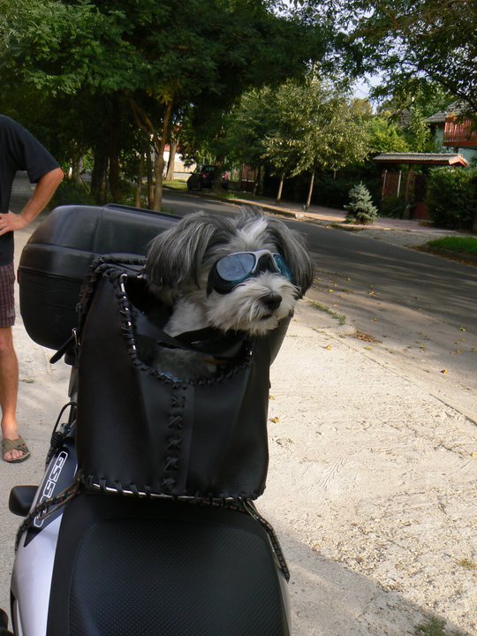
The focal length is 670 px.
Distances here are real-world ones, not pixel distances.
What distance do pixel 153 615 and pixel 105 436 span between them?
0.37 m

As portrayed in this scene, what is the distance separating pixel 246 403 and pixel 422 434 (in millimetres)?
3592

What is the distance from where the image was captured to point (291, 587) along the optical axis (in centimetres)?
292

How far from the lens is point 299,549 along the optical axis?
3229 millimetres

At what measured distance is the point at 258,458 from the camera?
4.92ft

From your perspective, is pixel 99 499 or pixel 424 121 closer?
pixel 99 499

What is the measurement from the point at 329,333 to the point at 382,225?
2155 cm

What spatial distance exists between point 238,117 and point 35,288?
34804 mm

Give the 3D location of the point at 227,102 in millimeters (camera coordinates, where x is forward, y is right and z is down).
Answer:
(16812, -275, -5359)

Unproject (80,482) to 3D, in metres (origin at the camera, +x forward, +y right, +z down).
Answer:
(1.52, -0.35, 0.37)

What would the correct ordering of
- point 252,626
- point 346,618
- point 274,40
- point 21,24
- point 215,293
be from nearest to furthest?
1. point 252,626
2. point 215,293
3. point 346,618
4. point 21,24
5. point 274,40

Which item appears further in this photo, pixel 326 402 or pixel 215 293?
pixel 326 402

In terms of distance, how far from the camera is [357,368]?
621 cm

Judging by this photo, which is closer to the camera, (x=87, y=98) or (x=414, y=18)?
(x=414, y=18)

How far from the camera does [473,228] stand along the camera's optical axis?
27391mm

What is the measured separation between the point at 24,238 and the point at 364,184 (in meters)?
26.7

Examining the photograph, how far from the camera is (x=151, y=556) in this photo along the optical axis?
139 centimetres

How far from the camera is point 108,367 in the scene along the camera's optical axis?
4.77 feet

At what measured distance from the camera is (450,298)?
11789 millimetres

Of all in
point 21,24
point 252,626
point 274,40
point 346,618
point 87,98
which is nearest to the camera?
point 252,626

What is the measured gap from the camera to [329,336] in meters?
7.39

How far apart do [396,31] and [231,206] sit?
19.2 metres

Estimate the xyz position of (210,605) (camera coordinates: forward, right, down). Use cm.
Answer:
(133, -5, 57)
